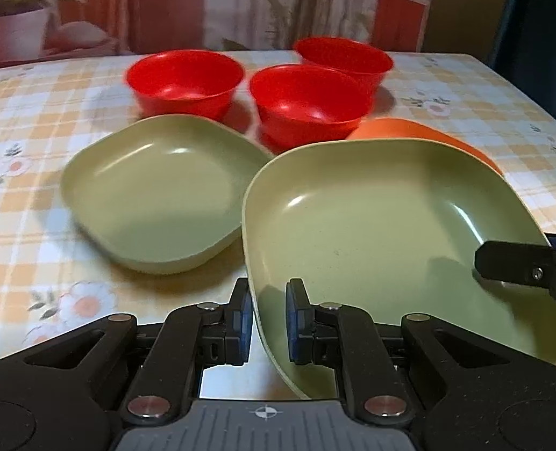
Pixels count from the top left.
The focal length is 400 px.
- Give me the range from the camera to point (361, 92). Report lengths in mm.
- 334 millimetres
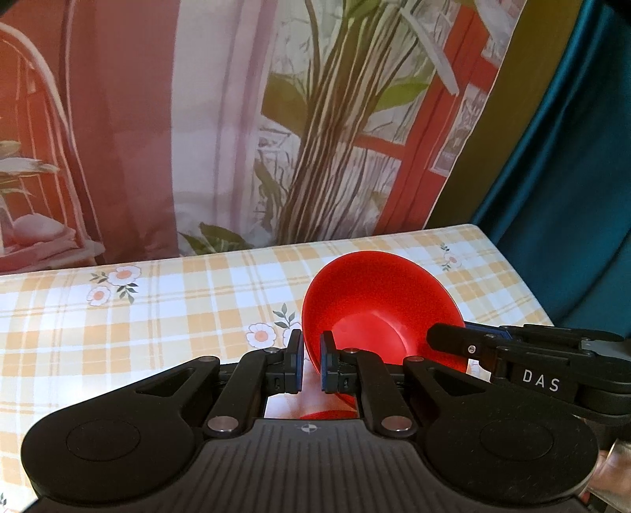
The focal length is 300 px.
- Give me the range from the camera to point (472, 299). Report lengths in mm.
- 312 millimetres
